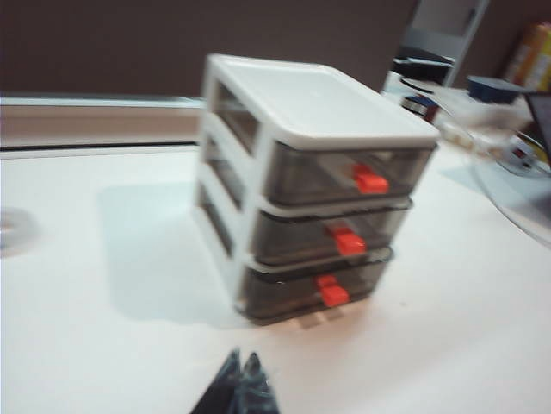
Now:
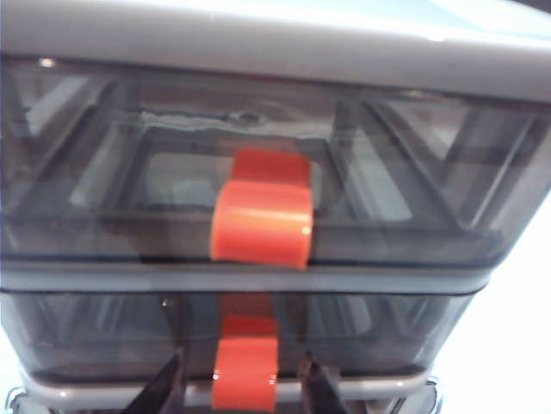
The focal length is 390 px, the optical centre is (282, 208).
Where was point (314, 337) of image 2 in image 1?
[358, 226]
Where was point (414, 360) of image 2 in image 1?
[385, 232]
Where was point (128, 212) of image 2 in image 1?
[325, 185]
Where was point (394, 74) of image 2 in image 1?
[393, 141]
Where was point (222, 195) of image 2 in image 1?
[359, 175]
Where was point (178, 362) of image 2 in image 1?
on the gripper
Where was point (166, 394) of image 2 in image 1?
on the gripper
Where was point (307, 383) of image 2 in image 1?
on the gripper
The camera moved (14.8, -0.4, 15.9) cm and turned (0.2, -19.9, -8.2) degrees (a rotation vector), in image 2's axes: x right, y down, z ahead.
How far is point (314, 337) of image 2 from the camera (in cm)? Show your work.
Match in image 1: (358, 226)
Lens distortion: small
With the camera's turn undone = (358, 226) rotated by (-0.2, 19.9, 8.2) degrees = (511, 253)
Shift in x = 511 - 314 = 197 px
Pixels from centre = 511 - 282 = 229 px
Depth = (focal length * move right - pixels from centre * move ahead) / shift = (390 * 14.8 - 229 * 15.9) / 197 = (5772 - 3641.1) / 197 = 2130.9 / 197 = 10.8 cm
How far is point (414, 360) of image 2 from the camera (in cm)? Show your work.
Match in image 1: (385, 232)
Lens distortion: small
With the camera's turn undone = (385, 232) rotated by (-0.2, 19.9, 8.2) degrees = (546, 266)
Shift in x = 546 - 414 = 132 px
Pixels from centre = 546 - 282 = 264 px
Depth = (focal length * move right - pixels from centre * move ahead) / shift = (390 * 14.8 - 264 * 15.9) / 132 = (5772 - 4197.6) / 132 = 1574.4 / 132 = 11.9 cm
